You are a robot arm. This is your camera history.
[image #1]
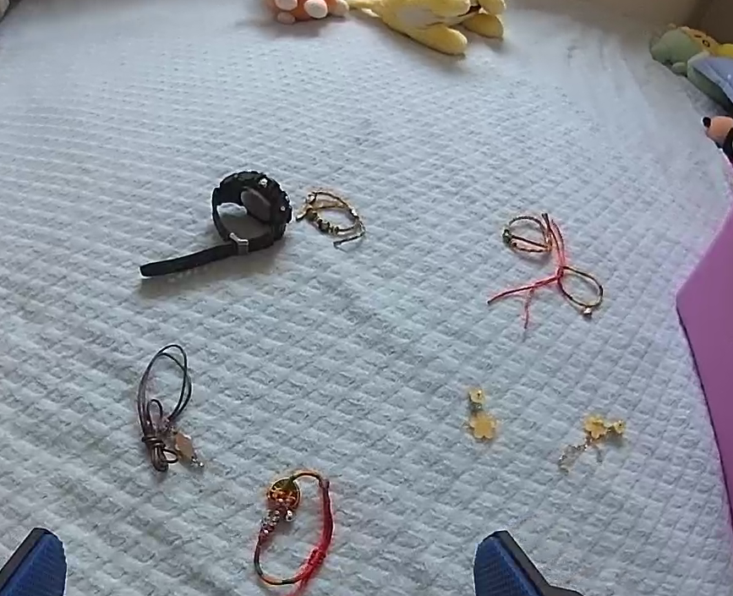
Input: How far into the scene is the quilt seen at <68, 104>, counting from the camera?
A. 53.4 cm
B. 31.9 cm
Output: A
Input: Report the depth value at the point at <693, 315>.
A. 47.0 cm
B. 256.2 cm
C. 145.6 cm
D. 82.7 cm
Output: A
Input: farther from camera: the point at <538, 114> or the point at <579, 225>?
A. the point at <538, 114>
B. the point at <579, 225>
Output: A
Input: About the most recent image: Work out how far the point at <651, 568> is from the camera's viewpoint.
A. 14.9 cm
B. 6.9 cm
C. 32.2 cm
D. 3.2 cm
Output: C
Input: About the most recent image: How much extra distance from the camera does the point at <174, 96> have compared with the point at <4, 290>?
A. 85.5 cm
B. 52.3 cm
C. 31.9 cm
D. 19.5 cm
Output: D
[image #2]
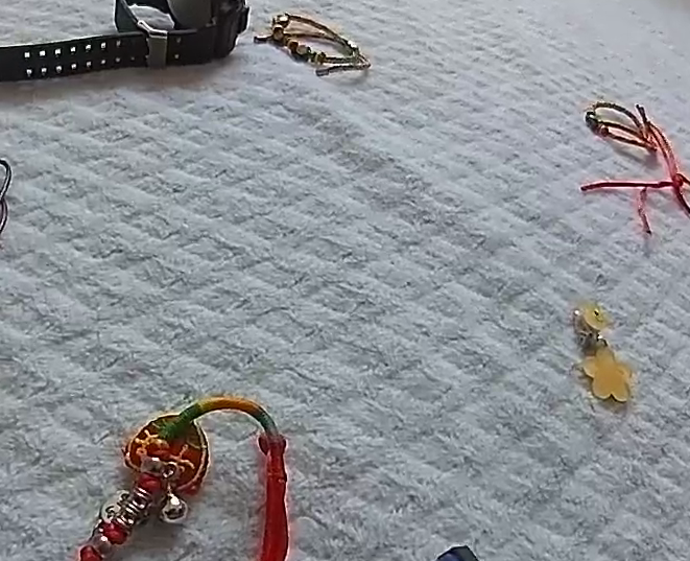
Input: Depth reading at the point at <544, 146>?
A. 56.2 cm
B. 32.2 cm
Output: B
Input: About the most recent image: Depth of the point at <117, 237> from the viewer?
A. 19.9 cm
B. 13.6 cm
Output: A
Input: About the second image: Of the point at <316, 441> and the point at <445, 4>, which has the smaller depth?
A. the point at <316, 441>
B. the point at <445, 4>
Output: A
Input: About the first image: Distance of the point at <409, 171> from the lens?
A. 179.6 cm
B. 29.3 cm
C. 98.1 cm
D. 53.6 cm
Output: D
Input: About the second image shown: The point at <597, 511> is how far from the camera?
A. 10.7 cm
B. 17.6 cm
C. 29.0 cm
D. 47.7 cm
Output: B
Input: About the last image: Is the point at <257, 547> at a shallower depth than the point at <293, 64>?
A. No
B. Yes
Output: B
